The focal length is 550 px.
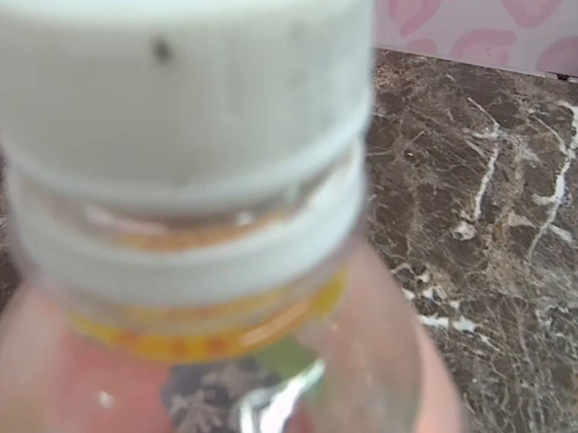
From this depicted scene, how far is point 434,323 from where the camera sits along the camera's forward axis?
29.6cm

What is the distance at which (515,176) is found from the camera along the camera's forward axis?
15.35 inches

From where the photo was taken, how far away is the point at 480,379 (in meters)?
0.274

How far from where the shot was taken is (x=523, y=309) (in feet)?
1.007

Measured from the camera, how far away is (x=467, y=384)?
271 mm

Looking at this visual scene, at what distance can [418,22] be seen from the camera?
0.596m

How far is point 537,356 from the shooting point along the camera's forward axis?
0.939 ft

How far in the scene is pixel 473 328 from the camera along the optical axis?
11.59 inches

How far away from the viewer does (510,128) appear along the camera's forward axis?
0.433m

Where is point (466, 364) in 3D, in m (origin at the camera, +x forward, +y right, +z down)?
(0.279, 0.081, 0.064)

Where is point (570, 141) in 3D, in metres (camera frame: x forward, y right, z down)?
(0.425, 0.201, -0.053)
